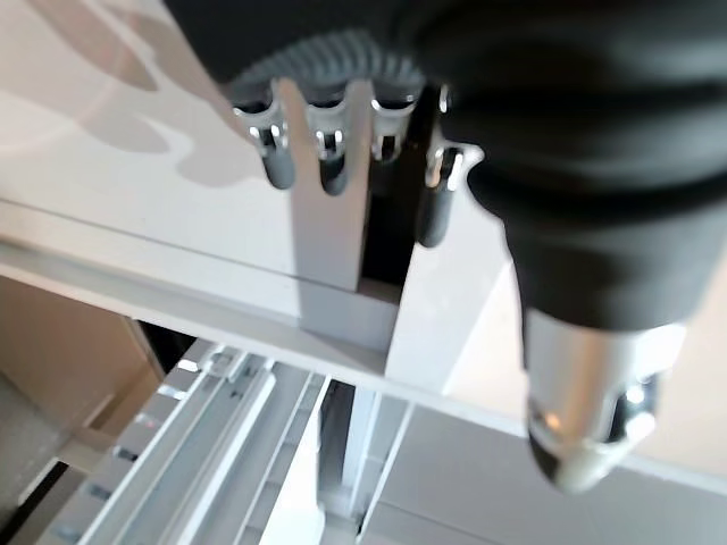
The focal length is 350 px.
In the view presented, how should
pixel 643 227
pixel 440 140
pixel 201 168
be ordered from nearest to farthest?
pixel 643 227 < pixel 440 140 < pixel 201 168

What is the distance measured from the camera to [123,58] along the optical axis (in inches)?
7.36

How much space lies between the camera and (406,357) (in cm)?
22.8

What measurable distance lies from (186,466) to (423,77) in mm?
320

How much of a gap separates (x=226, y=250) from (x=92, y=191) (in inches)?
4.14

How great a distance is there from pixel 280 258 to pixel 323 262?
0.031 metres

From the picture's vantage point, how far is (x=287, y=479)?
0.933 feet

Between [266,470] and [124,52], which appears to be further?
[266,470]

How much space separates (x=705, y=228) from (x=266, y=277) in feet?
0.772

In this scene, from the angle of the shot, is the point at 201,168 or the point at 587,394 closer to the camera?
the point at 587,394

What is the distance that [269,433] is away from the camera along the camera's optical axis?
0.316 meters

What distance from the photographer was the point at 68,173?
24.9 cm

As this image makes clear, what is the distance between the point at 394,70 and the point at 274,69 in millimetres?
24

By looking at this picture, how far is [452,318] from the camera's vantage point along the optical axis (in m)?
0.197

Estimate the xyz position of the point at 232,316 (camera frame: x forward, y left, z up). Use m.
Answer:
(0.276, 0.107, -0.018)

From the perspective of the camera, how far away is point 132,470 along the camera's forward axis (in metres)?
0.275

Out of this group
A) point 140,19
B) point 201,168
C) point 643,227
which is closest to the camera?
point 643,227

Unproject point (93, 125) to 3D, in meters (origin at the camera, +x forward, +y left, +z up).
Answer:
(0.219, 0.170, 0.103)

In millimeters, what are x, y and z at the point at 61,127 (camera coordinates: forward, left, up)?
(227, 197, 106)

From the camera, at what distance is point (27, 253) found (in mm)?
311

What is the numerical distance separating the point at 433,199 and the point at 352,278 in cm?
10.2

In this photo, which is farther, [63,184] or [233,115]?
[63,184]

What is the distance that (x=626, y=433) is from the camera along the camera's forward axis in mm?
69
